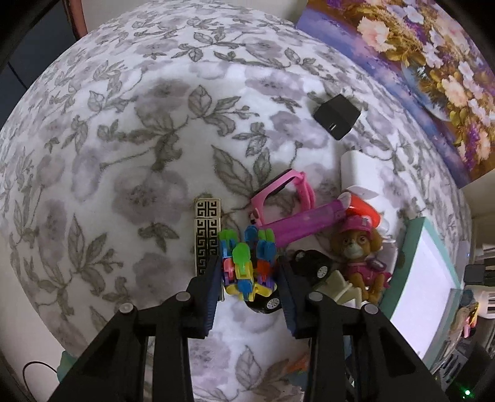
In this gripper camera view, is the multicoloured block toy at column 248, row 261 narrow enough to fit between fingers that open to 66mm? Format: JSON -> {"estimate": true}
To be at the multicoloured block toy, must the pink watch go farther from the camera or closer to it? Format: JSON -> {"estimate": "closer"}
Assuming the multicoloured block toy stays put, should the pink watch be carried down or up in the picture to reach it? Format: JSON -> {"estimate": "down"}
